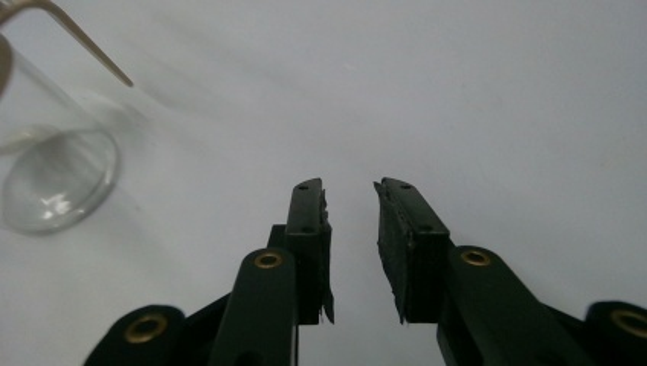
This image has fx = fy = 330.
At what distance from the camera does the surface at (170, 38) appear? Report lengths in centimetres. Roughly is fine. Around 25 centimetres.
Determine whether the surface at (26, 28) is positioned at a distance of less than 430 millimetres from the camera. Yes.
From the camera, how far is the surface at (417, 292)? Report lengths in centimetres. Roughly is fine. Around 7 centimetres.
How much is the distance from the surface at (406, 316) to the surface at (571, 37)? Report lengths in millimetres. Around 245 millimetres.
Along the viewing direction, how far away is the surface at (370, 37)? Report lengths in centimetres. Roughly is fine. Around 24 centimetres.
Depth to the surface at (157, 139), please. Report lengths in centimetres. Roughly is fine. Around 21 centimetres.
